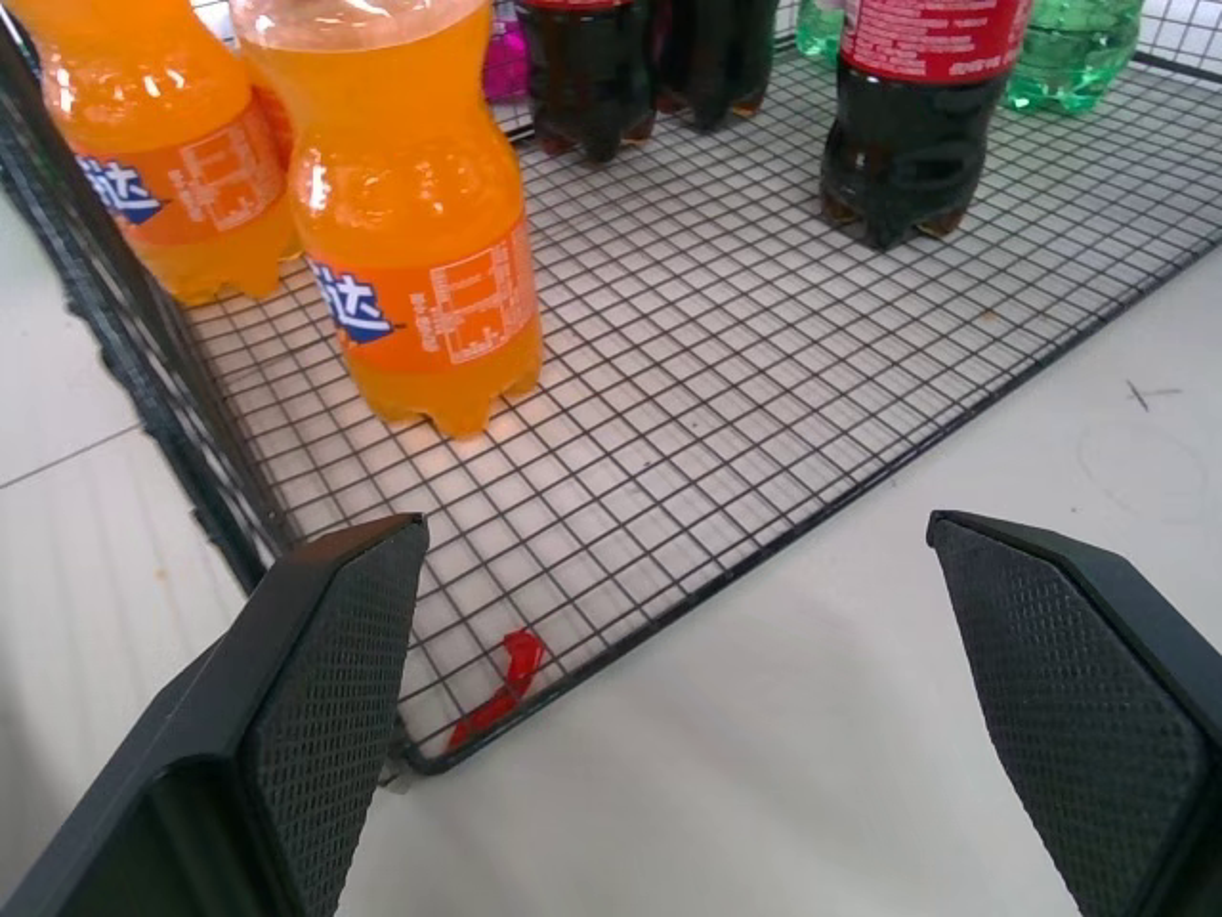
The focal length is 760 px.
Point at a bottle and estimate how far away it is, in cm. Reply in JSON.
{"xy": [405, 182], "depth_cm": 18.3}
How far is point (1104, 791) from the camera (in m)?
0.069
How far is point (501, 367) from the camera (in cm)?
22.6
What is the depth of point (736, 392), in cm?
24.7
